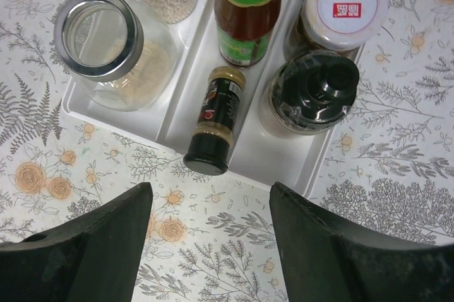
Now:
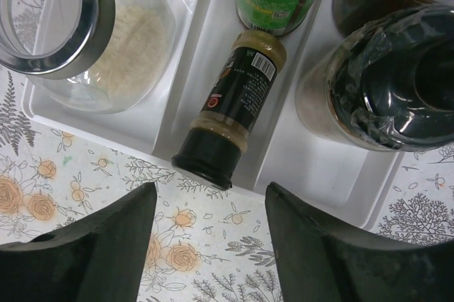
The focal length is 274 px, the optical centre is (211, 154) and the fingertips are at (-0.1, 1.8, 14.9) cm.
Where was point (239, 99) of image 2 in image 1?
[224, 112]
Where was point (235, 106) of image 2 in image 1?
[220, 115]
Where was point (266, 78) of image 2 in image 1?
[238, 97]
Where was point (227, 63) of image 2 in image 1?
[211, 87]
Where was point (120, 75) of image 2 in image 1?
[136, 86]
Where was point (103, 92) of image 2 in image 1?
[123, 96]
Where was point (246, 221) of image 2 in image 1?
[222, 200]
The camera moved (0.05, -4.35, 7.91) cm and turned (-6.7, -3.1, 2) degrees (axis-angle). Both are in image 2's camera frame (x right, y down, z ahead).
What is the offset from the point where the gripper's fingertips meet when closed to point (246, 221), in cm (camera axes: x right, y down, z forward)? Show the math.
Same point in image 1: (222, 200)
Lens distortion: small
Without the rotation = (222, 200) rotated by (6.7, 3.1, -2) degrees = (238, 167)
Parallax in y = 167 - 221 = -54 px
Pixels from centre = 167 - 154 = 13 px
Depth = (focal length × move down - pixels from centre × move ahead) / parallax = (274 × (-4.35) - 13 × 7.91) / (-54) = (-1191.9 - 102.83) / (-54) = -1294.73 / (-54) = 24.0 cm
Right of the camera = (x - centre x) × depth / focal length = (246 - 211) × 24.0 / 274 = 3.1 cm
Down from the camera = (y - centre y) × depth / focal length = (221 - 154) × 24.0 / 274 = 5.9 cm
From the fingertips = (right, down, depth) - fingertips = (3.1, 5.9, 24.0) - (-0.1, 1.8, 14.9) = (3.2, 4.1, 9.1) cm
Between the fingers? no
